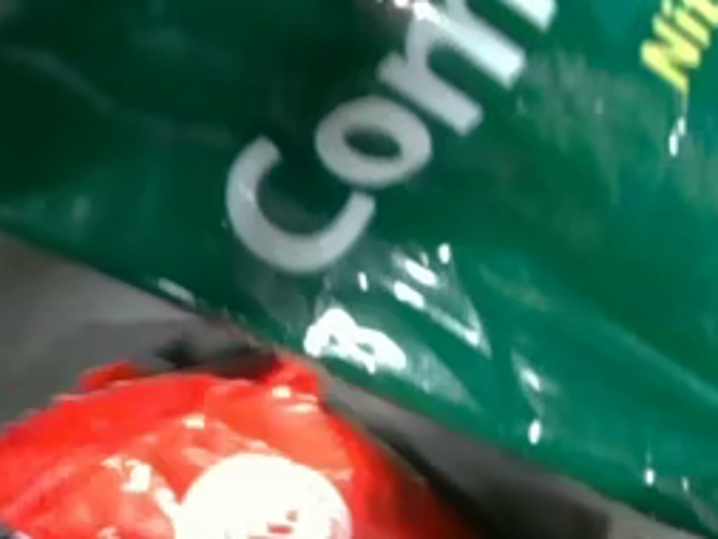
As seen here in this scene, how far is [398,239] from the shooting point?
6.2 cm

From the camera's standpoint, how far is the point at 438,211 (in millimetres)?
61

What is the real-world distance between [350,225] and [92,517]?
3.6 centimetres

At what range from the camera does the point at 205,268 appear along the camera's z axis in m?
0.061

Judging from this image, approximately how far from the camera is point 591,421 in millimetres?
71

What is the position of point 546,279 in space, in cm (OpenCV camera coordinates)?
(1.3, 0.1, 6.5)

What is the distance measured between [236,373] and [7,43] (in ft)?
0.108

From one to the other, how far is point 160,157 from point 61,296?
0.026m

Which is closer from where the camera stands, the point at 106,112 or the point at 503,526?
the point at 106,112

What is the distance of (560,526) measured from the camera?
0.093 m

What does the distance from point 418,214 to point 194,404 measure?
1.02 inches

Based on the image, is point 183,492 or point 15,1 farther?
point 183,492

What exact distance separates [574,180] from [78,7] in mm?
33

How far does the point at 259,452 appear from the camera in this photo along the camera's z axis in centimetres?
7.6

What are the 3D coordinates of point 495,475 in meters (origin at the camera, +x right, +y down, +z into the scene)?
(0.013, 0.020, 0.088)

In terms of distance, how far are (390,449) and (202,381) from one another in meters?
0.020

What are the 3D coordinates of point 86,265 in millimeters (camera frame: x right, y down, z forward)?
(-18, 0, 60)

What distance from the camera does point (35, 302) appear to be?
0.077 metres

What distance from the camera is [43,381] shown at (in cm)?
8.1

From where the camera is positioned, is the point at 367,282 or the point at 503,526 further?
the point at 503,526

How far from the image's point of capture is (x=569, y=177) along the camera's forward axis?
61 millimetres
